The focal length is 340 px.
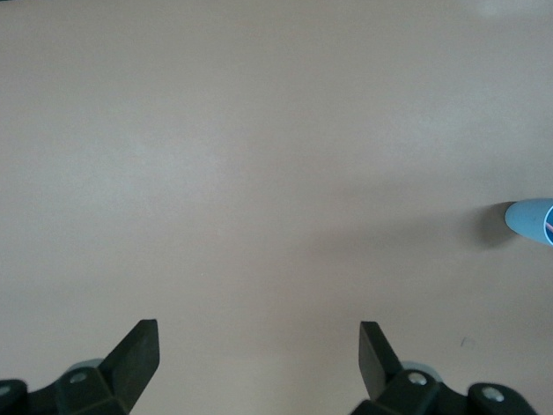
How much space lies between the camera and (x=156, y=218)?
1.958 feet

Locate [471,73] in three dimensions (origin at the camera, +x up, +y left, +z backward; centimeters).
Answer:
(23.0, -33.5, -58.1)

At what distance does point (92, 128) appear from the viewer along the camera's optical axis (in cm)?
58.1

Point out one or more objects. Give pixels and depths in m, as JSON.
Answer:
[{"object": "blue cup", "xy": [534, 222], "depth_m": 0.521}]

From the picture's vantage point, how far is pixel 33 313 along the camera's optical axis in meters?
0.609

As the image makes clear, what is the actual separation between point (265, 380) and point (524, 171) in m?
0.602

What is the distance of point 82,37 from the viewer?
1.860 ft

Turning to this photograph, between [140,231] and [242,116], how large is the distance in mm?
267

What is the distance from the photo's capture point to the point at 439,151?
59.3 centimetres

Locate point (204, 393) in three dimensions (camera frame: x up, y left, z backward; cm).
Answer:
(-34.7, 13.4, -62.8)

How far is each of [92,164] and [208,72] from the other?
0.827 ft

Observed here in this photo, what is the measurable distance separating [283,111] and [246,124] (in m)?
0.068

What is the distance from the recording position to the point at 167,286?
0.609 m

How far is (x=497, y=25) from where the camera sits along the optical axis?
0.574m

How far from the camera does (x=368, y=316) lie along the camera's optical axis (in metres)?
0.619

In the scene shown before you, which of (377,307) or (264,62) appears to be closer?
(264,62)

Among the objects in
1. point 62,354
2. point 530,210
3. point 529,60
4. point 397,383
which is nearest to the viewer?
point 397,383
